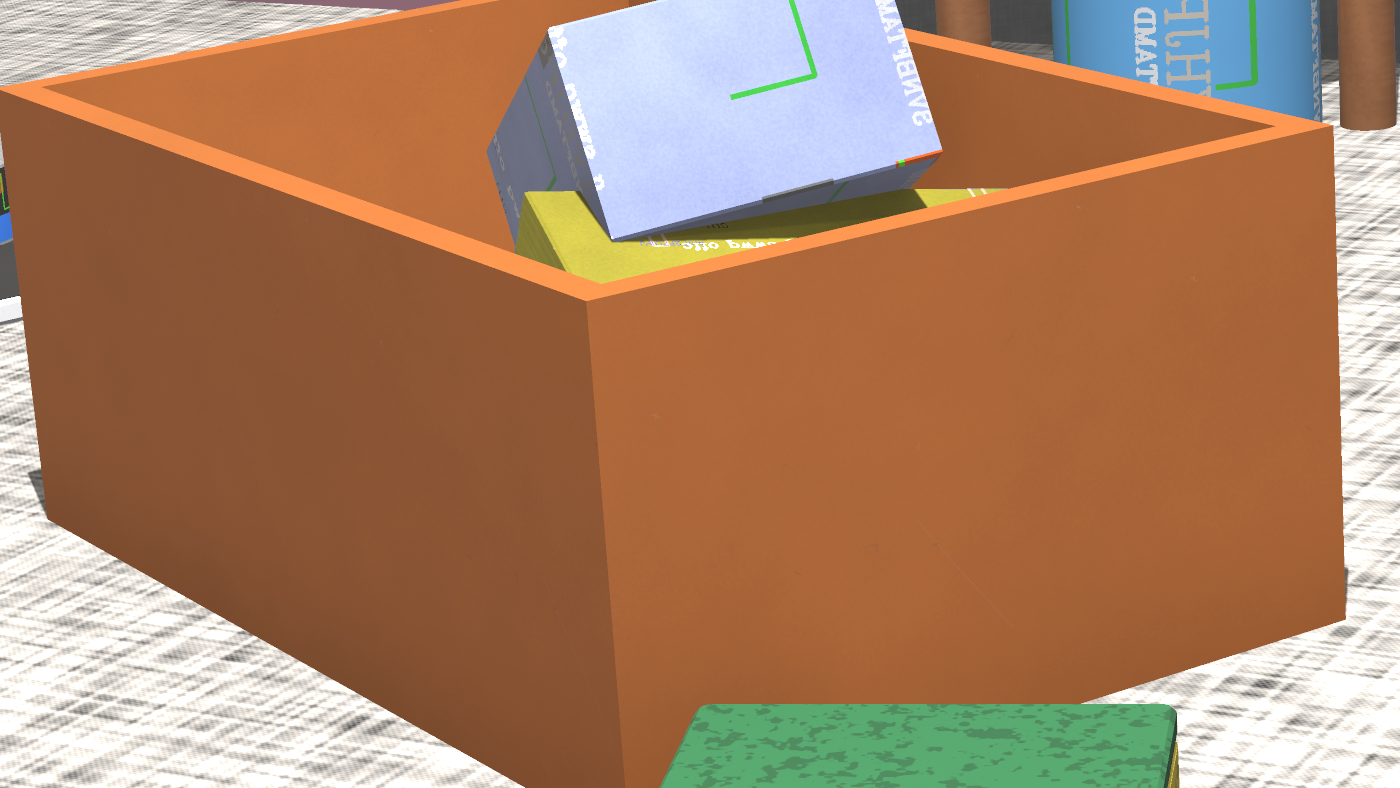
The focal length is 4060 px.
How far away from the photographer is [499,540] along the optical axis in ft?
2.89

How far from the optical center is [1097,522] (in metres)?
0.91

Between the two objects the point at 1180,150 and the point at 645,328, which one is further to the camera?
the point at 1180,150

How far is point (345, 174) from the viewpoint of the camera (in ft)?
3.68

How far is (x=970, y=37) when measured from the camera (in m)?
1.47

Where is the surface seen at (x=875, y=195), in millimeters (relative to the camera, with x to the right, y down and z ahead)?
(42, -48, 976)

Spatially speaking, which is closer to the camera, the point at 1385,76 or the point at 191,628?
the point at 191,628

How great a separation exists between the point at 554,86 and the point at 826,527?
0.14m

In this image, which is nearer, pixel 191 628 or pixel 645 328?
pixel 645 328

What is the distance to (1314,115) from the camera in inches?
51.04

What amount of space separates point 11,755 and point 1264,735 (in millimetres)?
286

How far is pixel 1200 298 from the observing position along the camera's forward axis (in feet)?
3.00

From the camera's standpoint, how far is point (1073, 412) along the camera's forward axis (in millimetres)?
901

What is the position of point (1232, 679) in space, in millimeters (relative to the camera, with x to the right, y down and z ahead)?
(122, 65, 928)

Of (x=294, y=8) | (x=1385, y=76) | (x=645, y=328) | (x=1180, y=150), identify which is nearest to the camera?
(x=645, y=328)

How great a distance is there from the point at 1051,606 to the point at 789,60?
14.4cm

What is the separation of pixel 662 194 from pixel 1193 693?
167 mm

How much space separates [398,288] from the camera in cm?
89.5

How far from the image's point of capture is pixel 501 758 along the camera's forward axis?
0.90 meters

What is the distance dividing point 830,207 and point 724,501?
0.13m

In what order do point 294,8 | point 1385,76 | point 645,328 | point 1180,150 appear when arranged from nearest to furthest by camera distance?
point 645,328 < point 1180,150 < point 1385,76 < point 294,8

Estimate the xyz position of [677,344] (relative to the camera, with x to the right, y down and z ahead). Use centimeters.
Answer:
(-0.5, -1.0, 83.9)

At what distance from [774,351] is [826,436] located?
24 mm
